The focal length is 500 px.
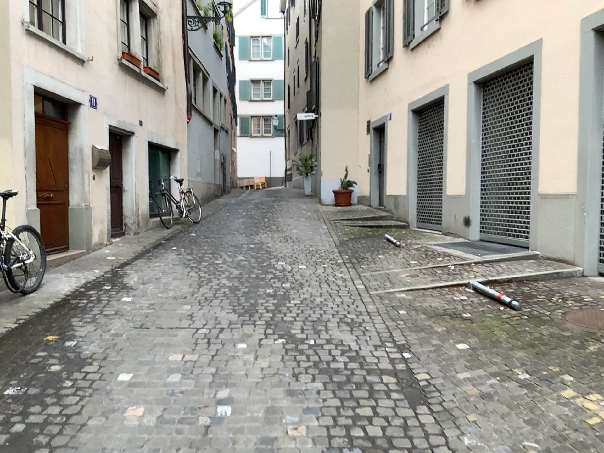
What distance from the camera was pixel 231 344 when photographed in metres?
3.73

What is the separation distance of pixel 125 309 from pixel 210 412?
2.13m

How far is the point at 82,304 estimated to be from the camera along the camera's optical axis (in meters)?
4.70

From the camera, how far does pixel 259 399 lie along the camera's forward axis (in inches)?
115

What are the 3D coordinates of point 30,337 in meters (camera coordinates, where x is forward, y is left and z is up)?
(3.79, 2.00, -0.83)

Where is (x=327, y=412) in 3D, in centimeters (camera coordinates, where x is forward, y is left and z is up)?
(278, -17, -102)

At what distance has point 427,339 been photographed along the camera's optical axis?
3812 mm

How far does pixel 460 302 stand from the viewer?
15.3ft

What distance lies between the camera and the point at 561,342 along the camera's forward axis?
11.6 feet

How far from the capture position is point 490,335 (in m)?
3.79

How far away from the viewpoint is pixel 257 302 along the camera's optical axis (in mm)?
4820

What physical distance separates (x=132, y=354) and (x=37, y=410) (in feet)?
2.71

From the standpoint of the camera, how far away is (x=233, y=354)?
3557 millimetres

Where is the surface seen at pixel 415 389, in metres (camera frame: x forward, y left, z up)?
(3.04, -0.71, -0.98)

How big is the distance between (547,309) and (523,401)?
167 centimetres

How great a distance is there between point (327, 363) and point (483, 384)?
0.99m
